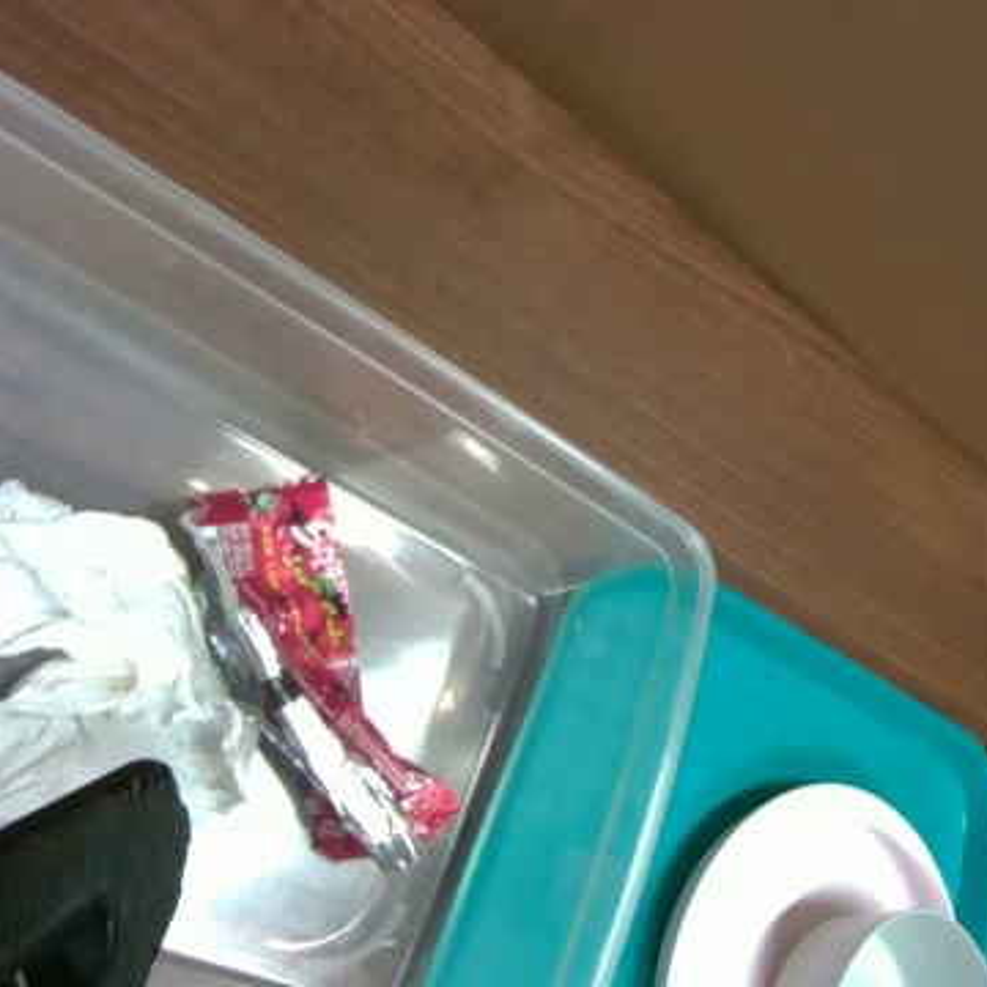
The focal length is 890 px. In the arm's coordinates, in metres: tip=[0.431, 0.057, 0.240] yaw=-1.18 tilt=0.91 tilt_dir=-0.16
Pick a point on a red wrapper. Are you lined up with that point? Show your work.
Red wrapper: at (272, 522)
Spot straight below the gripper: (201, 768)
Offset right in the picture ≈ 0.010 m
Offset up in the picture ≈ 0.078 m
Picture right, in the arm's axes = (cos(yaw), sin(yaw)) = (cos(-1.18), sin(-1.18)) = (0.381, -0.925)
Picture up, in the arm's axes = (-sin(yaw), cos(yaw)) = (0.925, 0.381)
Move = offset right × picture right + offset up × picture up = 0.010 × (0.381, -0.925) + 0.078 × (0.925, 0.381) = (0.076, 0.020) m
New position = tip + move = (0.431, 0.057) + (0.076, 0.020) = (0.507, 0.077) m
Length of the move = √(0.076² + 0.020²) = 0.079 m
Lined up (within 0.02 m)? 0.079 ≥ 0.02, so no
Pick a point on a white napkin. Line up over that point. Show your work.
White napkin: at (78, 588)
Spot straight below the gripper: (201, 768)
Offset right in the picture ≈ -0.041 m
Offset up in the picture ≈ 0.052 m
Picture right, in the arm's axes = (cos(yaw), sin(yaw)) = (cos(-1.18), sin(-1.18)) = (0.381, -0.925)
Picture up, in the arm's axes = (-sin(yaw), cos(yaw)) = (0.925, 0.381)
Move = offset right × picture right + offset up × picture up = -0.041 × (0.381, -0.925) + 0.052 × (0.925, 0.381) = (0.032, 0.058) m
New position = tip + move = (0.431, 0.057) + (0.032, 0.058) = (0.463, 0.115) m
Length of the move = √(0.032² + 0.058²) = 0.066 m
Lined up already (within 0.02 m)? 0.066 ≥ 0.02, so no
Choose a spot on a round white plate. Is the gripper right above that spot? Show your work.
Round white plate: at (821, 859)
Spot straight below the gripper: (201, 768)
Offset right in the picture ≈ 0.281 m
Offset up in the picture ≈ -0.042 m
Picture right, in the arm's axes = (cos(yaw), sin(yaw)) = (cos(-1.18), sin(-1.18)) = (0.381, -0.925)
Picture up, in the arm's axes = (-sin(yaw), cos(yaw)) = (0.925, 0.381)
Move = offset right × picture right + offset up × picture up = 0.281 × (0.381, -0.925) + (-0.042) × (0.925, 0.381) = (0.068, -0.276) m
New position = tip + move = (0.431, 0.057) + (0.068, -0.276) = (0.499, -0.219) m
Length of the move = √(0.068² + (-0.276)²) = 0.284 m
Lined up (within 0.02 m)? 0.284 ≥ 0.02, so no
